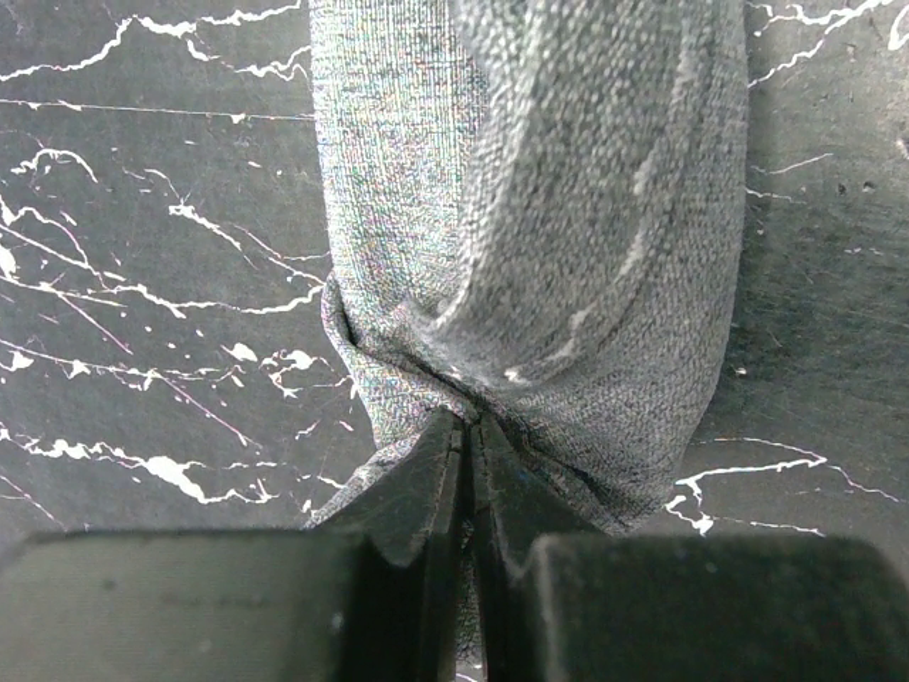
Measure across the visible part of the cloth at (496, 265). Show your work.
Real size ≈ 8.4 cm
Endpoints: (333, 265), (736, 267)
Size in pixels = √((736 - 333)² + (267 - 265)²) = 403 px
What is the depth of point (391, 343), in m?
0.135
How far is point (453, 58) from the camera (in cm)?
11.2
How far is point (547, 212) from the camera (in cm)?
10.1
